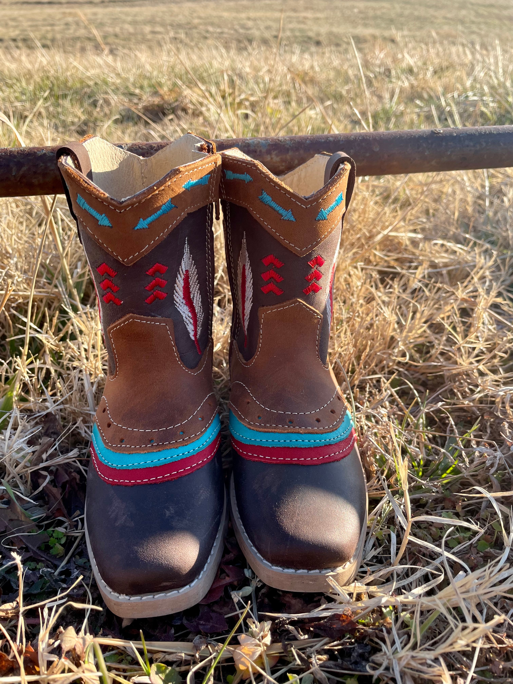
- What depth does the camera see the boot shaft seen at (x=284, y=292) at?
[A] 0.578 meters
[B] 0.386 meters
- B
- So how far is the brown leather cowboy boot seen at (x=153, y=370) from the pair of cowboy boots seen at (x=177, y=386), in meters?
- 0.018 meters.
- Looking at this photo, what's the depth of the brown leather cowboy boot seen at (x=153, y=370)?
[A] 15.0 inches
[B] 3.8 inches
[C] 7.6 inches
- A
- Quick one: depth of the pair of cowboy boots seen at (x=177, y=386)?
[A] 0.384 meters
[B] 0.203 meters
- A
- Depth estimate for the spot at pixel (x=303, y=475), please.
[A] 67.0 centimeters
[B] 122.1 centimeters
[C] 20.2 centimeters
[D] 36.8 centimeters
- D
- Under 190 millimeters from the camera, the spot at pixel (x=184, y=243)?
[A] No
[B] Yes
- A
